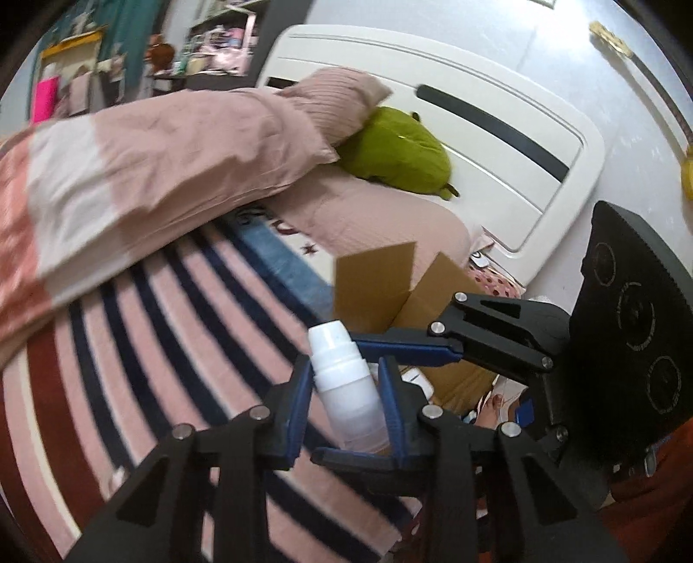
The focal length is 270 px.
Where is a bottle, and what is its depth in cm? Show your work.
Location: (347, 381)
Opposite edges: (319, 399), (373, 378)
Span in the image = √((373 − 319)² + (399 − 378)²) = 58 px
Real span ≈ 2.5 cm
Depth = focal length × real span ÷ span in the image = 270 × 2.5 ÷ 58 = 11.6 cm
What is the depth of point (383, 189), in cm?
65.0
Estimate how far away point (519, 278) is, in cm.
66.4
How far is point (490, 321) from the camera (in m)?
0.128
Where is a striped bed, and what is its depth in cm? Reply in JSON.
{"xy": [173, 329], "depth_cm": 31.1}
